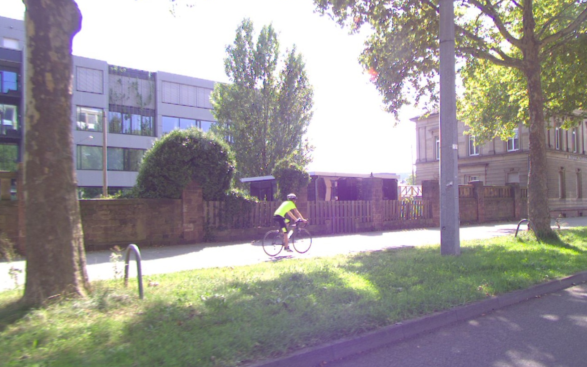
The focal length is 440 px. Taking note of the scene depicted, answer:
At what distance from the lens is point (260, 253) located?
1235 cm

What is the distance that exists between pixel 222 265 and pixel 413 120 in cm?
3685

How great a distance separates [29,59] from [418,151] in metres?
40.5

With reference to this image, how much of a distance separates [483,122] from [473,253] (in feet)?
59.5

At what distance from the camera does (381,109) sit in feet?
69.3

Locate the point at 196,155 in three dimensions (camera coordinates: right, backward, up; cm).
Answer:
(-345, -1633, 94)

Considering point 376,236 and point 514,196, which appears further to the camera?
point 514,196

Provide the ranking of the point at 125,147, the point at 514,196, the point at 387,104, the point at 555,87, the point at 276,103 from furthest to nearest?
the point at 125,147
the point at 276,103
the point at 514,196
the point at 555,87
the point at 387,104

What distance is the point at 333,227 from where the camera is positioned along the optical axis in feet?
64.8

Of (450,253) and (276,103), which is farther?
(276,103)

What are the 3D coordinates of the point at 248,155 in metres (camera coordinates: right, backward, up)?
(-3.02, -30.99, 1.82)

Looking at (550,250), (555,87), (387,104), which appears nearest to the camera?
(550,250)

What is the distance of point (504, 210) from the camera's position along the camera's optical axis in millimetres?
28626

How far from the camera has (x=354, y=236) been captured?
17447mm

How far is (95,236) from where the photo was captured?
14317 millimetres

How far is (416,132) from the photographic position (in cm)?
4331

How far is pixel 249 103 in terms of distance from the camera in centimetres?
3047

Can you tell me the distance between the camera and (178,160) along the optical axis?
16010 mm

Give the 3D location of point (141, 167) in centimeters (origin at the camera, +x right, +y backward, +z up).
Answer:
(-510, -1559, 53)

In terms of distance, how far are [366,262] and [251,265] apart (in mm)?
2518

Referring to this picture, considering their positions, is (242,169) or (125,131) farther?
(125,131)

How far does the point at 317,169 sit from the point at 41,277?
1594 cm

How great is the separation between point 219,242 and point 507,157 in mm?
29475
